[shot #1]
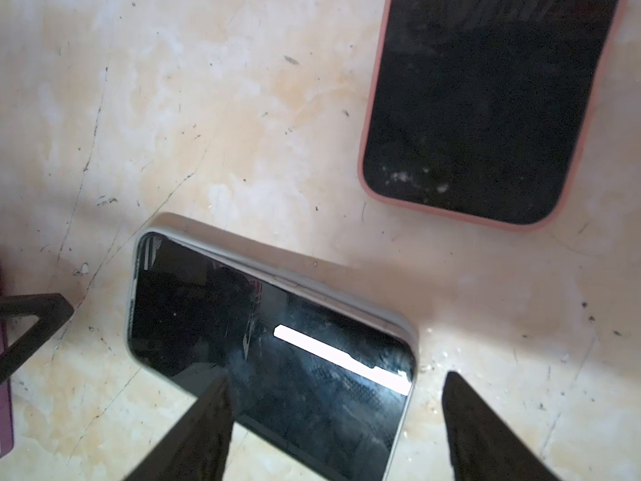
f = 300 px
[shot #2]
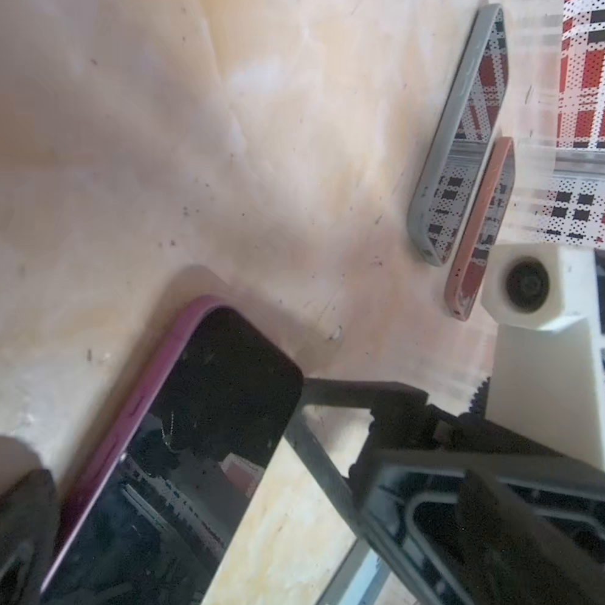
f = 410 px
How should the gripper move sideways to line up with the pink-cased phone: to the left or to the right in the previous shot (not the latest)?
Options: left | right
right
